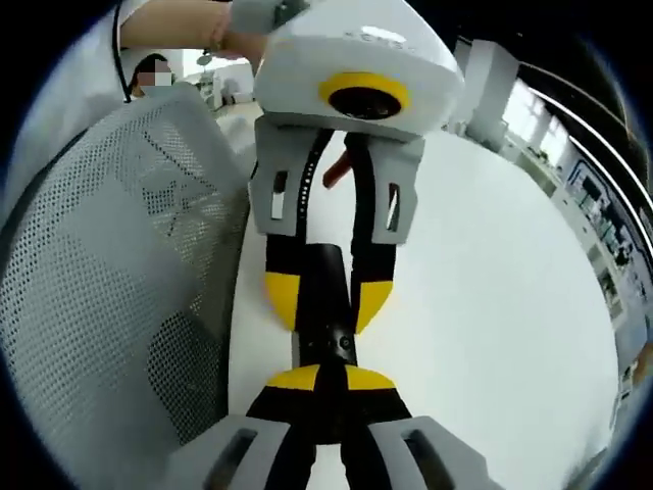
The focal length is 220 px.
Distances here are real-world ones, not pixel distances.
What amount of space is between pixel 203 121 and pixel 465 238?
0.342m

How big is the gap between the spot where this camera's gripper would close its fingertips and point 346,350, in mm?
8

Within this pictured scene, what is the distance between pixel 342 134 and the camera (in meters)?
0.385

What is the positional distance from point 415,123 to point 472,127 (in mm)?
2454

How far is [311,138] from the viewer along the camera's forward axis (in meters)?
0.100

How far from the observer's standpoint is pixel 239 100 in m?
2.528

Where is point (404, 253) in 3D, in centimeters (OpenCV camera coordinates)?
(7.9, -0.6, 21.4)

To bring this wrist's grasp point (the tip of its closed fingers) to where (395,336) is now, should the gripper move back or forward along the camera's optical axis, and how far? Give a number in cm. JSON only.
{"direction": "forward", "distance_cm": 3.3}

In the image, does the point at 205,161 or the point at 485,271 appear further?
the point at 485,271

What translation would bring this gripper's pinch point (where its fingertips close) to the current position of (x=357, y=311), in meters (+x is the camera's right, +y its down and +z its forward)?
(0.009, -0.018, 0.020)

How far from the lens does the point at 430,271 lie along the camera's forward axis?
8.09 inches

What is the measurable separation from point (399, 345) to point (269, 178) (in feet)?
0.498

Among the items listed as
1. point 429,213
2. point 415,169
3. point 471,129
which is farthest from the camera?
point 471,129

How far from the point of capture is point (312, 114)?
0.261ft

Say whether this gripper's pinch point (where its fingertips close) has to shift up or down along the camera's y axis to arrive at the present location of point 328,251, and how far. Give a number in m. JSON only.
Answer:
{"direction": "up", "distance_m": 0.062}

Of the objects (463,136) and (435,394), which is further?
(463,136)

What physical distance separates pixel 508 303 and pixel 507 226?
191 millimetres

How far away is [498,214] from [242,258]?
16.93 inches

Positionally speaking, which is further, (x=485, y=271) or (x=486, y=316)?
(x=485, y=271)

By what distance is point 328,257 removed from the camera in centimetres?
17.2

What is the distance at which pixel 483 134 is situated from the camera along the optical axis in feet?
4.849

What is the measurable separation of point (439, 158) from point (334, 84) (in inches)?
18.23

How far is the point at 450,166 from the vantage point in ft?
1.273

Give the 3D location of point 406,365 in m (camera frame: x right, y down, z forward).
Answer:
(0.061, 0.084, 0.146)

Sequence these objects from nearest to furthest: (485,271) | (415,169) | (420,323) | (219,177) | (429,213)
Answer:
(415,169) < (420,323) < (219,177) < (485,271) < (429,213)

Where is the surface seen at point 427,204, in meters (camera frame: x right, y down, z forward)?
(0.139, -0.077, 0.275)

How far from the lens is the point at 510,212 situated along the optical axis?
332 millimetres
